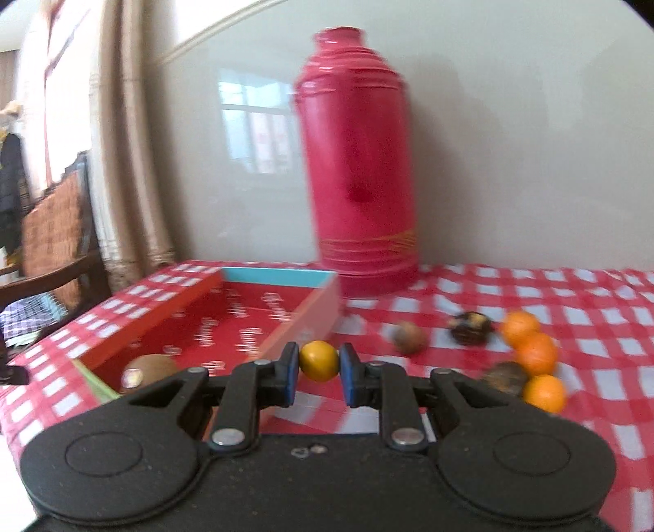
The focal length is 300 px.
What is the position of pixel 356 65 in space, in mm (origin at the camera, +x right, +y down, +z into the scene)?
(42, -240, 282)

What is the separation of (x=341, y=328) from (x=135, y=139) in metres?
0.66

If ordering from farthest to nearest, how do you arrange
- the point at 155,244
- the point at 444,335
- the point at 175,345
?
1. the point at 155,244
2. the point at 175,345
3. the point at 444,335

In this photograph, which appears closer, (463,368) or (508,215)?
(463,368)

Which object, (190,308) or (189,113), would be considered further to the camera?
(189,113)

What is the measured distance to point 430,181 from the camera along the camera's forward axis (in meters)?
0.43

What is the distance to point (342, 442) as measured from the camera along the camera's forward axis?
5.6 cm

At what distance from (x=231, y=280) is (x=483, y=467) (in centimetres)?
38.1

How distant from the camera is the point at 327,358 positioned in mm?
118

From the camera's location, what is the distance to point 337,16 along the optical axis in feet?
1.24

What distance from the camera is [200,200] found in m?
0.66

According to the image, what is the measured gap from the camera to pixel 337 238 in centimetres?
37.1

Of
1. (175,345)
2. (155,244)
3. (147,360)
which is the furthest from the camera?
(155,244)

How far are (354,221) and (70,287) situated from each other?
91.6cm

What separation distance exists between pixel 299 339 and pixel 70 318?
812 mm

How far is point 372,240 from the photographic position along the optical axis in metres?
0.36

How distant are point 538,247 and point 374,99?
1.092 ft

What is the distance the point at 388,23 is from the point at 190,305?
516 millimetres

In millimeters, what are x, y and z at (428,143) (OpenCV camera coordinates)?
(168, -204, 411)

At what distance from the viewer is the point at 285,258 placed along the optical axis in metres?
0.60

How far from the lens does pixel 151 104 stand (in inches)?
24.54

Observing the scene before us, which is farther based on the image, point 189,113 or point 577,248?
point 189,113

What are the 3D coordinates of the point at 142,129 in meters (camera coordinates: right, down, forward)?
(-0.427, -0.361, 0.585)
